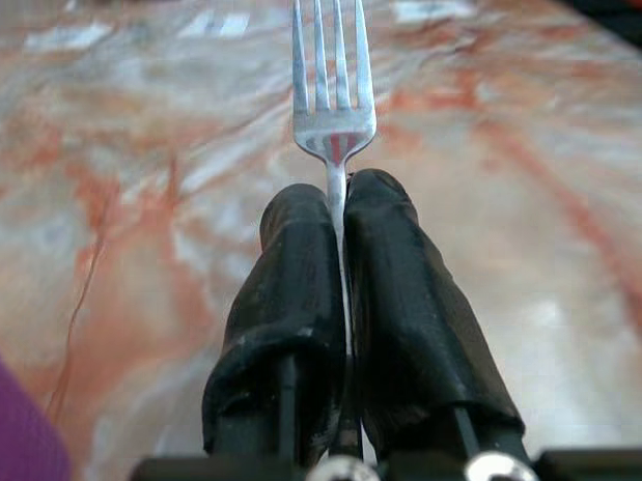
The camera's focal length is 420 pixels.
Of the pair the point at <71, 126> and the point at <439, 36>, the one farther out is the point at <439, 36>.
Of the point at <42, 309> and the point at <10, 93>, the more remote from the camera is the point at <10, 93>.
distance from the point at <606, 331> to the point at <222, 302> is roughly 15.7 cm
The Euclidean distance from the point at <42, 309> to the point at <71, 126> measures 17.0 cm.
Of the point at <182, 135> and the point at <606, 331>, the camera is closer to the point at <606, 331>.
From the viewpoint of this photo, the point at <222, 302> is 18.6 cm away.
